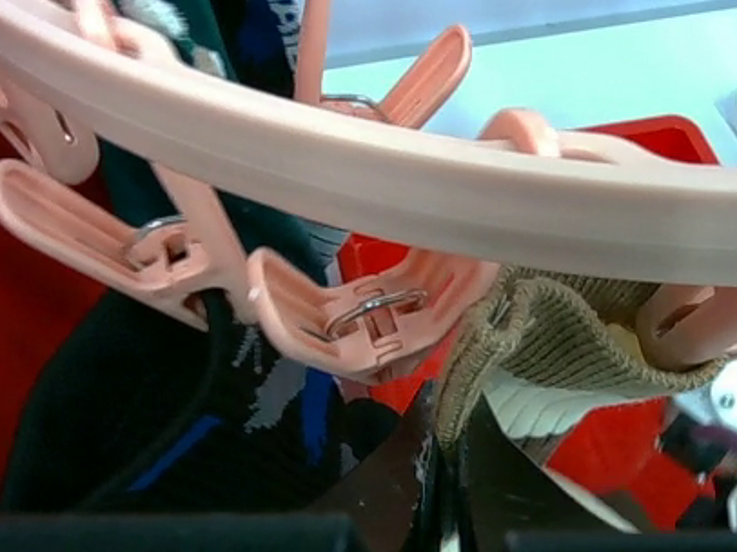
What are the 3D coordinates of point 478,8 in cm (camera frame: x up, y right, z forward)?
(26.0, 10.8, 69.3)

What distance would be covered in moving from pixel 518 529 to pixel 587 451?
0.420m

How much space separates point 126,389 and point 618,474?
0.370 metres

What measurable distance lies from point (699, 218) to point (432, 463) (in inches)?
2.03

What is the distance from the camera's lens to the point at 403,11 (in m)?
0.677

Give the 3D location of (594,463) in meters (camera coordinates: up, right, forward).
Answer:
(-0.126, 0.151, 0.458)

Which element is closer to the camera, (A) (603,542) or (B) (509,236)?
(A) (603,542)

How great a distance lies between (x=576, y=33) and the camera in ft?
2.298

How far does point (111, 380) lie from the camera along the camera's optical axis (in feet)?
0.580

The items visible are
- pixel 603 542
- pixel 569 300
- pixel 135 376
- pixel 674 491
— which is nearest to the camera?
pixel 603 542

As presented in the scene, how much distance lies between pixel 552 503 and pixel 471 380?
0.113ft

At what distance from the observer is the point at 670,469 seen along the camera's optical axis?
454mm

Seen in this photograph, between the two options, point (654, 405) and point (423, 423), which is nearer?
point (423, 423)

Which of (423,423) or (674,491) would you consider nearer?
(423,423)

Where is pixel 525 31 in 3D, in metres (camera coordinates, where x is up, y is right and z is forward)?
(0.246, 0.159, 0.711)

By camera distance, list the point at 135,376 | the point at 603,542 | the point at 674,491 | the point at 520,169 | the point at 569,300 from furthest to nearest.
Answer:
the point at 674,491 > the point at 135,376 > the point at 569,300 > the point at 520,169 > the point at 603,542

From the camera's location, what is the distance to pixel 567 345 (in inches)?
4.65

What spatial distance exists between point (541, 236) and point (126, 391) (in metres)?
0.134

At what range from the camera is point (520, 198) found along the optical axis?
0.072 m

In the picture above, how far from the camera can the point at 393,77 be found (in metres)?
0.666

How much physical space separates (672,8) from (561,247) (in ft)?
2.571

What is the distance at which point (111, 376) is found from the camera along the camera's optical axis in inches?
6.96

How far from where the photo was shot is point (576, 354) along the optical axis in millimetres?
120
